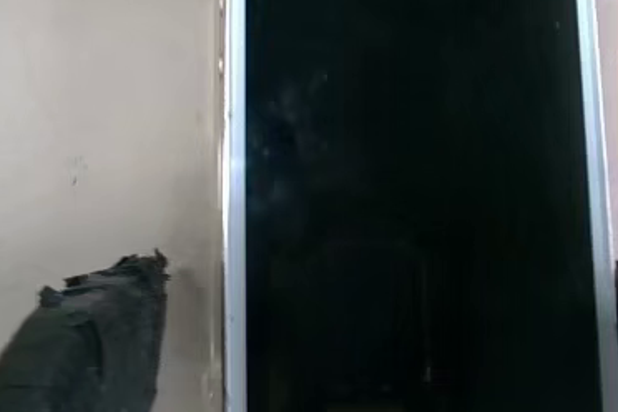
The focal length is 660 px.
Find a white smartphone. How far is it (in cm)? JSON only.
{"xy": [424, 396], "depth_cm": 8.8}
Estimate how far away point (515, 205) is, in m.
0.09
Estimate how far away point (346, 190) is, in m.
0.09
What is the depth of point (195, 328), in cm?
10.2
